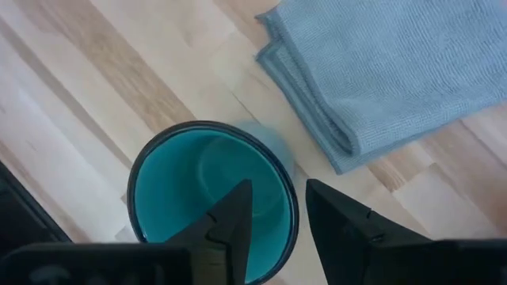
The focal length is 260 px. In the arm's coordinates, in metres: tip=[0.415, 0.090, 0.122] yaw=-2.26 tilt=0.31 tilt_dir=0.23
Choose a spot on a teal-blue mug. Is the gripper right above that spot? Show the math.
Teal-blue mug: pixel (204, 154)
Going straight down, the gripper lands at: (289, 166)
Offset right in the image: about -0.091 m
Offset up in the image: about -0.015 m (measured parallel to the ground, though from here the point appears above the landing spot)
Image right, in the arm's axes = (cos(yaw), sin(yaw)) = (cos(-2.26), sin(-2.26)) = (-0.636, -0.772)
Image up, in the arm's axes = (-sin(yaw), cos(yaw)) = (0.772, -0.636)
Move = offset right * image right + offset up * image up = -0.091 * (-0.636, -0.772) + (-0.015) * (0.772, -0.636) = (0.046, 0.080) m
New position = tip + move = (0.415, 0.090) + (0.046, 0.080) = (0.461, 0.170) m
Distance to move = sqrt(0.046^2 + 0.080^2) = 0.092 m
Lined up (within 0.02 m)? 0.092 >= 0.02, so no
